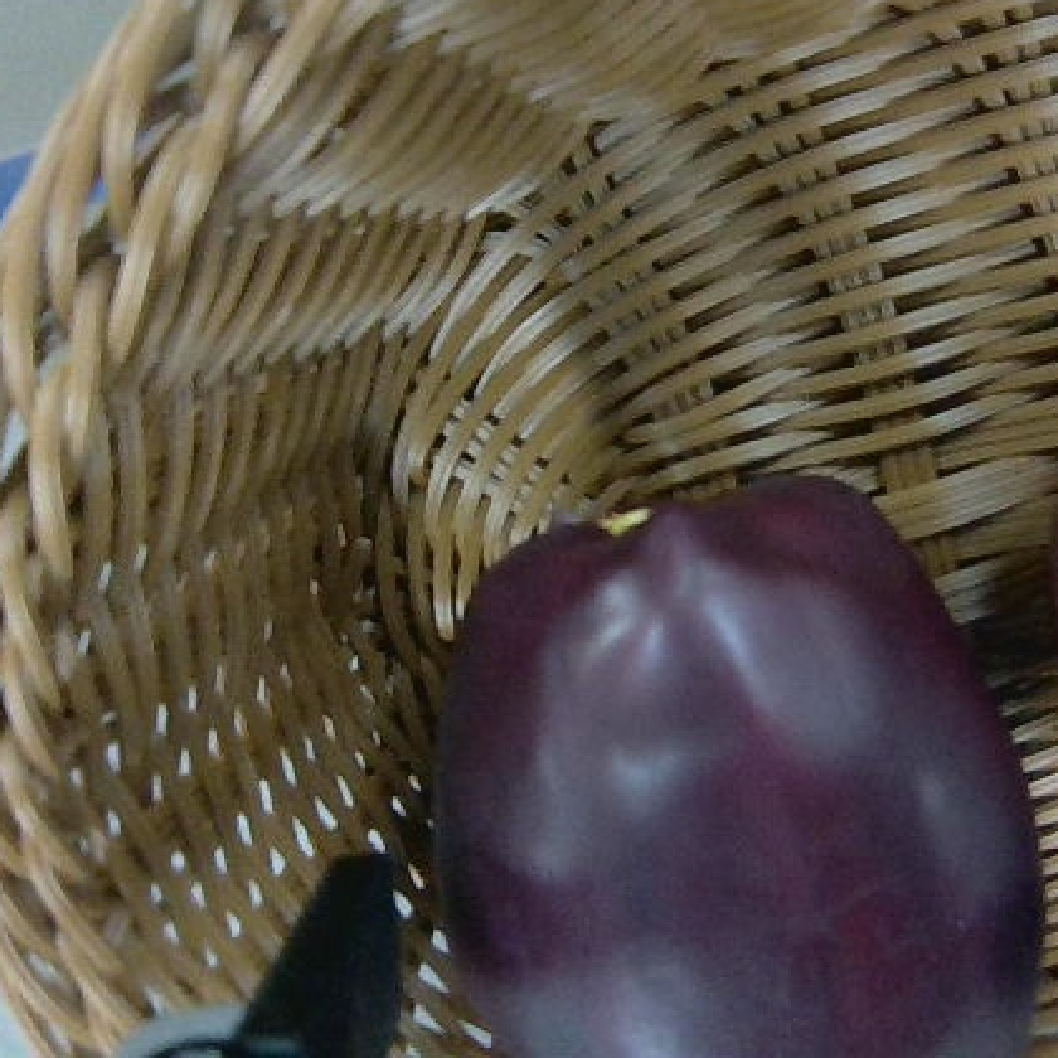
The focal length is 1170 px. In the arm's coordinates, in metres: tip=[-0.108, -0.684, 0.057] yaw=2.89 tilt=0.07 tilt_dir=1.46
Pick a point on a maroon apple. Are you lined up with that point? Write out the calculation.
Maroon apple: pixel (734, 812)
Going straight down, the gripper lands at: (743, 875)
Gap right in the picture ≈ -0.003 m
Gap up in the picture ≈ 0.022 m
Picture right, in the arm's axes = (cos(yaw), sin(yaw)) = (cos(2.89), sin(2.89)) = (-0.969, 0.249)
Picture up, in the arm's axes = (-sin(yaw), cos(yaw)) = (-0.249, -0.969)
Move = gap right * picture right + gap up * picture up = -0.003 * (-0.969, 0.249) + 0.022 * (-0.249, -0.969) = (-0.003, -0.022) m
Goal = tip + move = (-0.108, -0.684) + (-0.003, -0.022) = (-0.111, -0.706) m
Length of the move = sqrt((-0.003)^2 + (-0.022)^2) = 0.022 m
Lined up (within 0.02 m)? 0.022 >= 0.02, so no
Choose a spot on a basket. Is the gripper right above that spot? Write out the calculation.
Basket: pixel (492, 195)
Going straight down, the gripper lands at: (743, 875)
Gap right in the picture ≈ -0.033 m
Gap up in the picture ≈ 0.093 m
Picture right, in the arm's axes = (cos(yaw), sin(yaw)) = (cos(2.89), sin(2.89)) = (-0.969, 0.249)
Picture up, in the arm's axes = (-sin(yaw), cos(yaw)) = (-0.249, -0.969)
Move = gap right * picture right + gap up * picture up = -0.033 * (-0.969, 0.249) + 0.093 * (-0.249, -0.969) = (0.009, -0.098) m
Goal = tip + move = (-0.108, -0.684) + (0.009, -0.098) = (-0.099, -0.782) m
Length of the move = sqrt(0.009^2 + (-0.098)^2) = 0.098 m
Lined up (within 0.02 m)? 0.098 >= 0.02, so no
